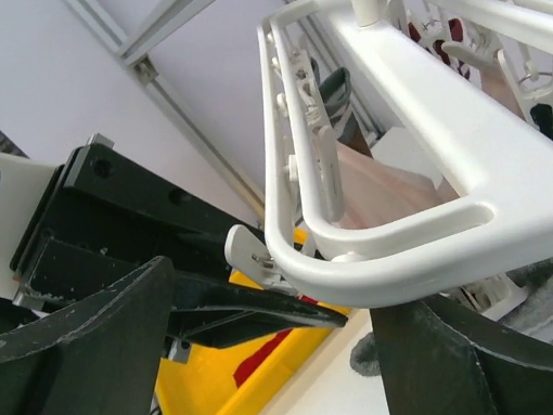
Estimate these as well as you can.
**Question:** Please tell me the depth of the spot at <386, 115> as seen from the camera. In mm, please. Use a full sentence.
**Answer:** The depth of the spot at <386, 115> is 958 millimetres.

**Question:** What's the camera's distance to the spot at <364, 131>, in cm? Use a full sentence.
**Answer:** In camera coordinates, the spot at <364, 131> has a depth of 103.0 centimetres.

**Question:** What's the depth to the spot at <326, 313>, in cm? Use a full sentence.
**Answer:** The distance between the lens and the spot at <326, 313> is 17.3 centimetres.

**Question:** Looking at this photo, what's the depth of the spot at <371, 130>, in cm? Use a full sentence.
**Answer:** The spot at <371, 130> is at a depth of 102.3 centimetres.

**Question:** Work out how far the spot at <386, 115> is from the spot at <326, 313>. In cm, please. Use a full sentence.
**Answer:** The estimated distance from the spot at <326, 313> to the spot at <386, 115> is 85.6 centimetres.

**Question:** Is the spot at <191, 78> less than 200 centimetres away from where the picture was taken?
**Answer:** yep

